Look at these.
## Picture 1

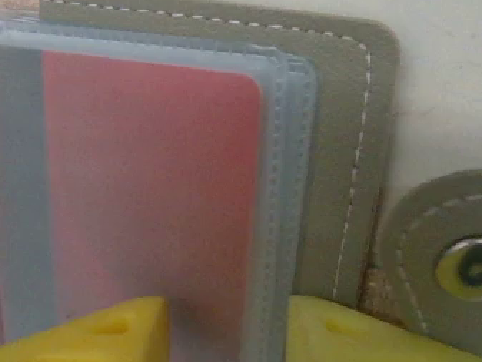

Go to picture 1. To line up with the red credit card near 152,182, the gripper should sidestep left.
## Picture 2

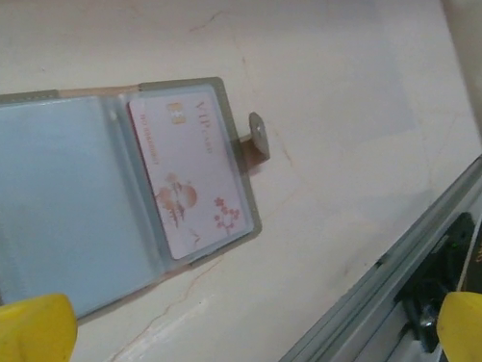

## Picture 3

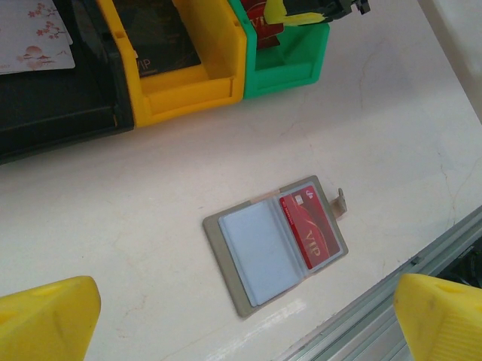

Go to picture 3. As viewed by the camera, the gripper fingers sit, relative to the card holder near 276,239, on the left.
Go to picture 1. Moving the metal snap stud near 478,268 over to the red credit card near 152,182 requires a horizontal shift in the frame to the left.
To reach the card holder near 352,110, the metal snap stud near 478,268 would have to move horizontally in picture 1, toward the left.
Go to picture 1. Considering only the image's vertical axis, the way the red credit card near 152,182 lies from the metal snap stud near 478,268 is up.
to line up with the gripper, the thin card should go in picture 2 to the right.
